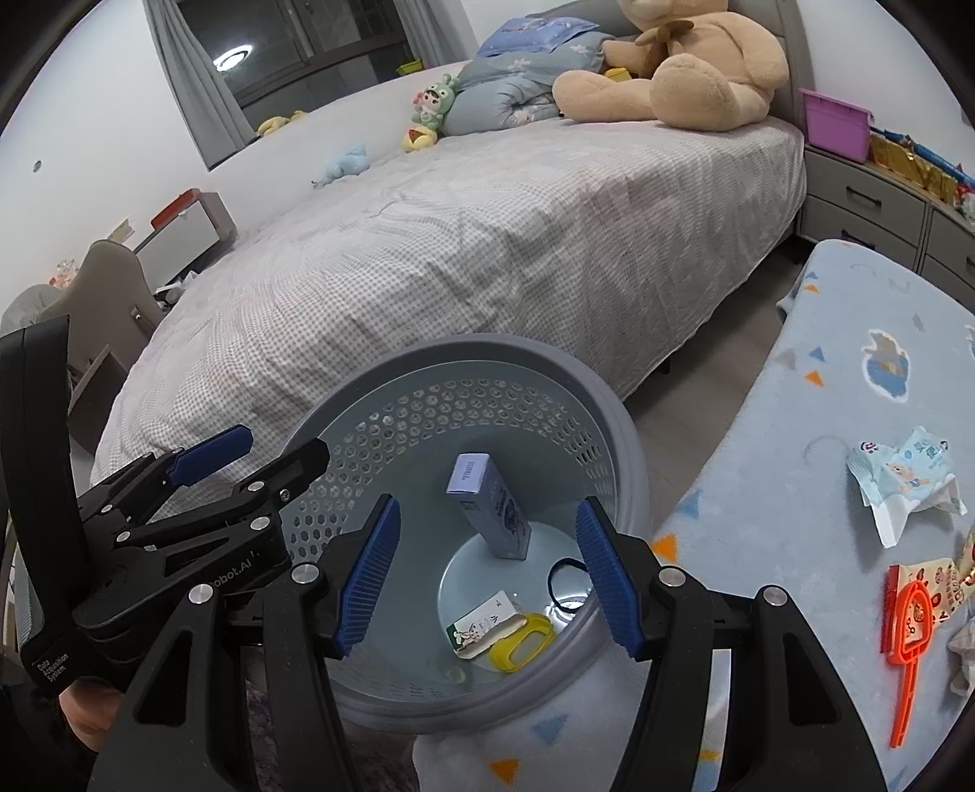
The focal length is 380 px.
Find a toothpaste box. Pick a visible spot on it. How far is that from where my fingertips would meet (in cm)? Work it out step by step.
Where the fingertips would meet: at (491, 511), depth ≈ 12.9 cm
Toothpaste box: at (479, 488), depth ≈ 32.1 cm
Ahead = object depth - fingertip depth = 32.1 - 12.9 = 19.2 cm
Right of the fingertips ≈ -0.9 cm
Down from the fingertips ≈ 3.3 cm
Total distance = √(ahead² + right² + down²) = √(19.2² + (-0.9)² + 3.3²) = 19.5 cm
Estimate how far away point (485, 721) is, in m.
0.116
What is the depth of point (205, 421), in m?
0.306
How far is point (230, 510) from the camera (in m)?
0.107
